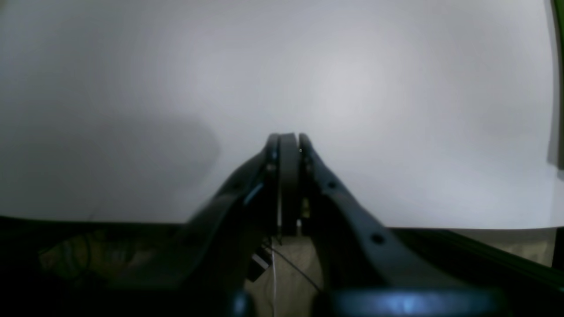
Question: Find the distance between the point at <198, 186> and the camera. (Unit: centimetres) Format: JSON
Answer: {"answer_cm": 15.3}

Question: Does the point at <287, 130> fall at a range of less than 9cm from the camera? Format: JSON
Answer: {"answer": false}

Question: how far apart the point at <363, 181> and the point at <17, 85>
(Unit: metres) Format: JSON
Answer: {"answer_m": 0.233}

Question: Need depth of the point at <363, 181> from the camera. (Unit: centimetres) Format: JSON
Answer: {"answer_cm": 15.7}

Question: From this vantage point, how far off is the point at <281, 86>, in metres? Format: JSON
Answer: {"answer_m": 0.157}

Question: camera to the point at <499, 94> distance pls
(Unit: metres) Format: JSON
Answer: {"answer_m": 0.162}

